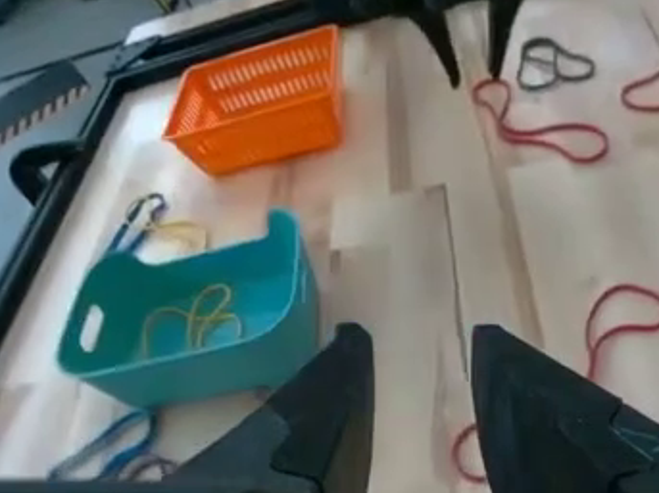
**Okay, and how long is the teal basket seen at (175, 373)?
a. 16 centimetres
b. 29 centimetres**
a

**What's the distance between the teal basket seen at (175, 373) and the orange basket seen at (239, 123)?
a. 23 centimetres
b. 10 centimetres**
a

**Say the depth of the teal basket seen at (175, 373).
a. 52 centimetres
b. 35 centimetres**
b

